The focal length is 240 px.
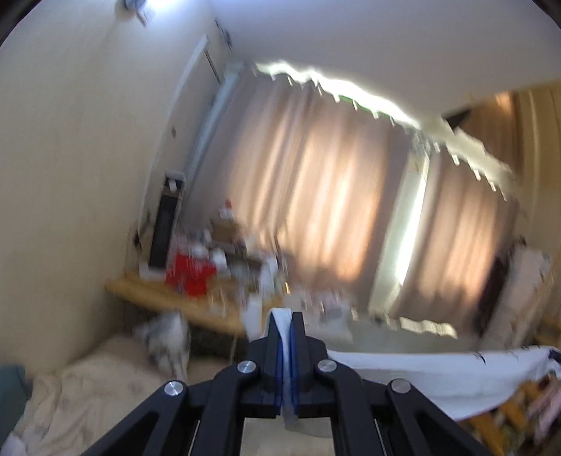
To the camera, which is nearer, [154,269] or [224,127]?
[154,269]

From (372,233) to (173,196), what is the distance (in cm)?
134.1

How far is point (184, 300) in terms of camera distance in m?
0.929

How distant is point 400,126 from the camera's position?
1571 millimetres

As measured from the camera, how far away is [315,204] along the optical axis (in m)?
1.617

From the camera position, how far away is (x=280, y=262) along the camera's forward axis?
4.570ft

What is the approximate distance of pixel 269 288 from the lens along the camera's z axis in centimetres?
125.6

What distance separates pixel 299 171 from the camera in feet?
5.215

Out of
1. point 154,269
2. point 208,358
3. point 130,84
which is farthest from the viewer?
point 154,269

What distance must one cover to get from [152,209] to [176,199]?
0.198 meters

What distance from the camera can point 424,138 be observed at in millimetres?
1592

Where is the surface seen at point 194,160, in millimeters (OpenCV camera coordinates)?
(-610, -489, 1574)

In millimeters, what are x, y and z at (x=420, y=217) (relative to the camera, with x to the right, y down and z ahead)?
(1100, -109, 1647)

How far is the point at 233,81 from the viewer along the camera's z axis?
1537 mm

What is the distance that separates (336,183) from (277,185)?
0.403m

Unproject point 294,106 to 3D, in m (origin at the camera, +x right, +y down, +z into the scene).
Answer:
(0.096, -0.867, 1.531)

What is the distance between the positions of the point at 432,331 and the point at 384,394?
7.666ft

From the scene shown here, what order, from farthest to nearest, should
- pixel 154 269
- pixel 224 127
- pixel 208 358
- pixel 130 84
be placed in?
pixel 224 127
pixel 154 269
pixel 208 358
pixel 130 84

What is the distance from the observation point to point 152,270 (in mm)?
1109

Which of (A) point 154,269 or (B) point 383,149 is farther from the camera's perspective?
(B) point 383,149

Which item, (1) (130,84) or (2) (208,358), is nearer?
(1) (130,84)

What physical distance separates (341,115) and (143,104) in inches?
51.03
